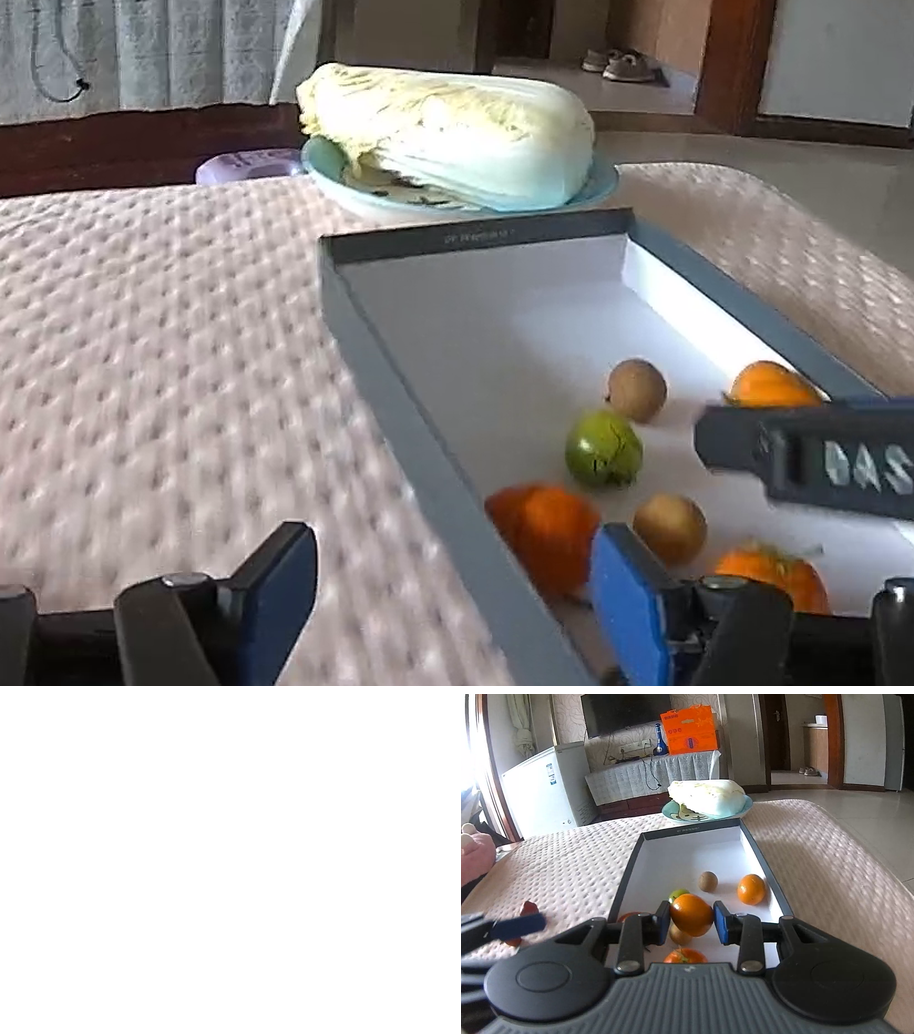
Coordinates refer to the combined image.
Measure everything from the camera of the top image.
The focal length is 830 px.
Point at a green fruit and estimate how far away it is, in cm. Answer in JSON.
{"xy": [604, 448], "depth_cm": 28.7}
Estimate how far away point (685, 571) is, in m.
0.264
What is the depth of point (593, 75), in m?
3.257
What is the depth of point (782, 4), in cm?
243.8
